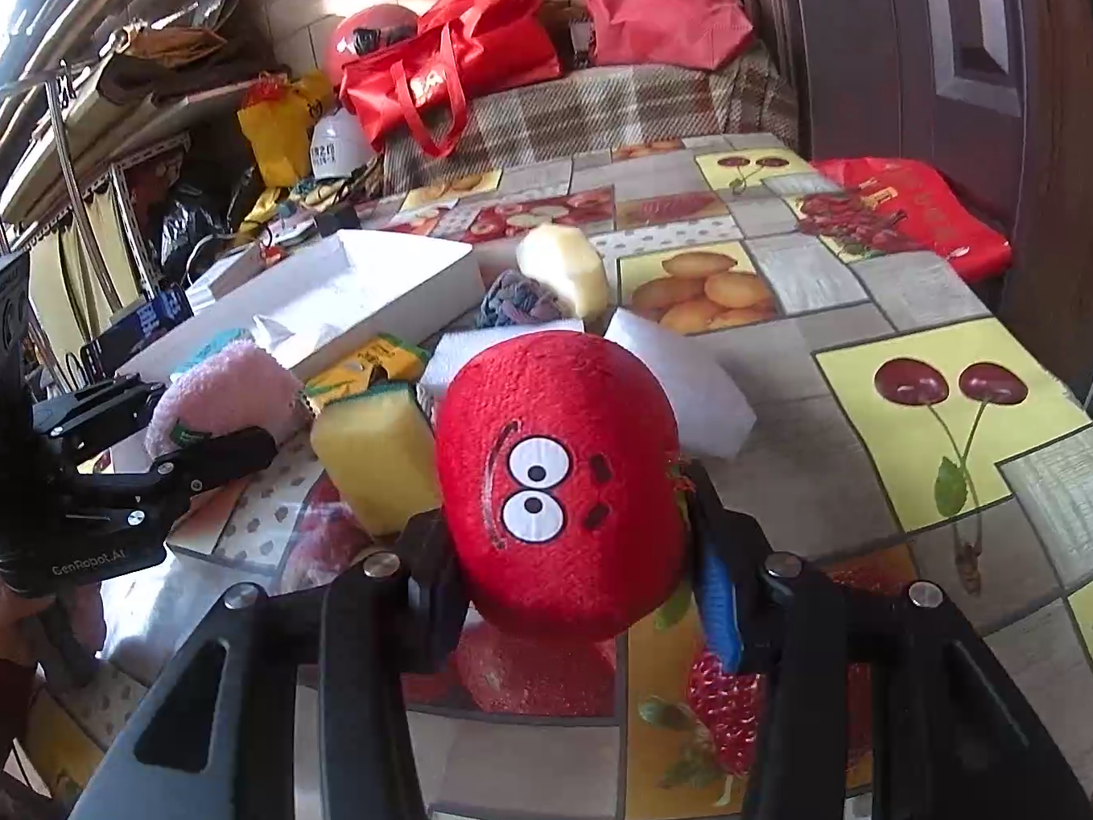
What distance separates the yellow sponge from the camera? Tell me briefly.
16.7 centimetres from the camera.

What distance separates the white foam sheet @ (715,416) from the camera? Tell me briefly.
16.6 centimetres from the camera.

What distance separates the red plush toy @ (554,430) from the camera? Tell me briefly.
8.3 centimetres from the camera.

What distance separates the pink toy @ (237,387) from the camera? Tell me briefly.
15.9 centimetres from the camera.

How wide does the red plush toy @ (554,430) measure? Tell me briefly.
The red plush toy @ (554,430): about 4.3 centimetres.

